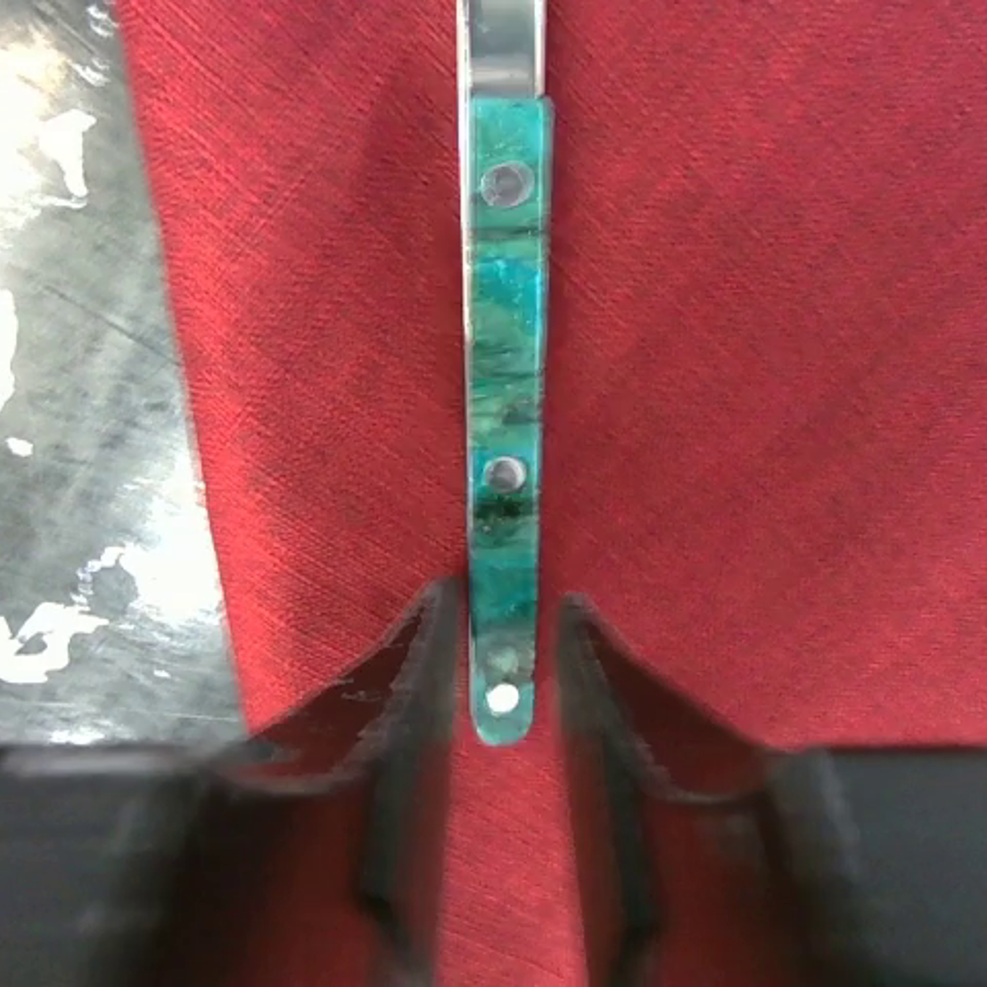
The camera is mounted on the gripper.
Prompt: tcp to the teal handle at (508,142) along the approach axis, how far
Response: 0.034 m

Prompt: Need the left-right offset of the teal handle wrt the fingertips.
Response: 0.002 m to the right

